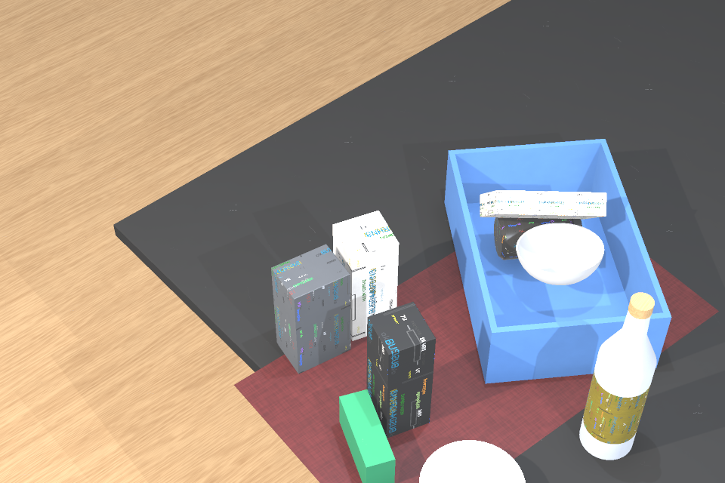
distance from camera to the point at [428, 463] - 164 centimetres
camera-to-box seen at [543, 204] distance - 181 centimetres
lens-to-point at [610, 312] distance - 188 centimetres
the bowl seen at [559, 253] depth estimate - 190 centimetres
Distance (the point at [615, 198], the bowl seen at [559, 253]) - 13 centimetres
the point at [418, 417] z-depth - 172 centimetres
